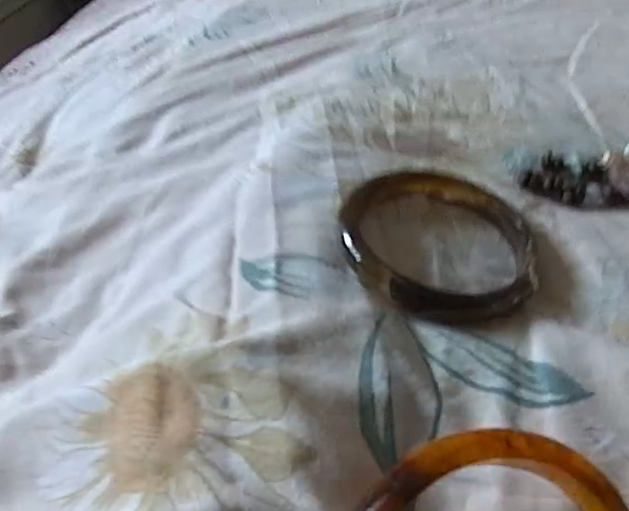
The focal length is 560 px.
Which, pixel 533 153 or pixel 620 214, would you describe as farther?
pixel 533 153

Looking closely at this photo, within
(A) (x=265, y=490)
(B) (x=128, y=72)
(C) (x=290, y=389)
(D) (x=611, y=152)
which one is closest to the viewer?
(A) (x=265, y=490)

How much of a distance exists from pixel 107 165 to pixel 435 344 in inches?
10.11

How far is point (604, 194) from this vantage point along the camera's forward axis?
0.22 metres

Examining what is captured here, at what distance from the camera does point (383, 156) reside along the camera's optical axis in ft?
0.82

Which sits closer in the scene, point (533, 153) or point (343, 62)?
point (533, 153)

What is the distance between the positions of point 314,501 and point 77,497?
2.98 inches

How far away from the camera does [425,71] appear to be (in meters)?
0.32

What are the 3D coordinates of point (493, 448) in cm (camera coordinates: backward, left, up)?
(-11.1, -3.9, -4.1)

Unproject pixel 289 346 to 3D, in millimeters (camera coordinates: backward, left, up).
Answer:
(-161, 7, -27)

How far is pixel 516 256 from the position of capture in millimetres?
196

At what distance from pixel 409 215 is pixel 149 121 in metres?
0.23

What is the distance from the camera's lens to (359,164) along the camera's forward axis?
9.65 inches

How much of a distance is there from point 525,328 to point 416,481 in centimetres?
8.4

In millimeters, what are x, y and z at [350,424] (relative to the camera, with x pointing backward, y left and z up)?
(-141, -9, -44)

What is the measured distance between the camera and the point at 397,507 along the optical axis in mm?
104

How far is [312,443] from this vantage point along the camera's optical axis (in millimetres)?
134

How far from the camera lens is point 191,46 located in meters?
0.45

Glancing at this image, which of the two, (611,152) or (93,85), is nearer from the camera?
(611,152)

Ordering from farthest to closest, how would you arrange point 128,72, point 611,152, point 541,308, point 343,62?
1. point 128,72
2. point 343,62
3. point 611,152
4. point 541,308

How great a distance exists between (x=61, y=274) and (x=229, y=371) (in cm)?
15.4

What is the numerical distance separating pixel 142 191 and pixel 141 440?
18.0 cm

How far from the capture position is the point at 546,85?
11.41 inches
